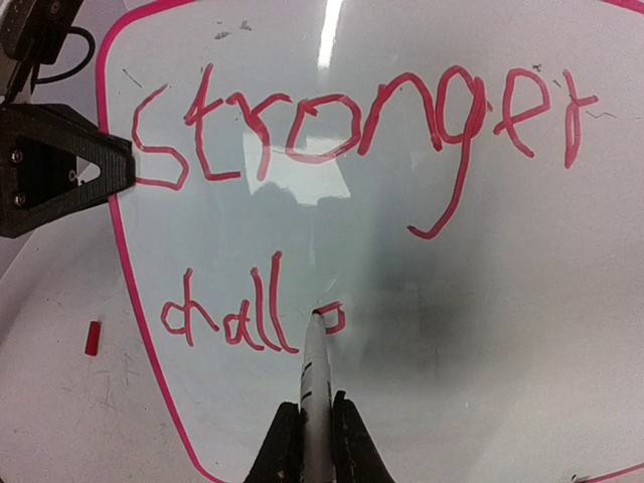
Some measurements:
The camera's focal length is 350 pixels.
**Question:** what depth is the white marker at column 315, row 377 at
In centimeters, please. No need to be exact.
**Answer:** 11 cm

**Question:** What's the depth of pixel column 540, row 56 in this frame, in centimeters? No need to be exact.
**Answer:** 10 cm

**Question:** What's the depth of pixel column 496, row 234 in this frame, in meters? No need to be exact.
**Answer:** 0.12 m

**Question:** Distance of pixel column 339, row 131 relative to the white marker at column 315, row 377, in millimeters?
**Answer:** 85 mm

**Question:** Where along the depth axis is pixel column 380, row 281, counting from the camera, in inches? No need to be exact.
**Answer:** 5 in

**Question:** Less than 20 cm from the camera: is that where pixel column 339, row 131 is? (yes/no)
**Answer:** Yes

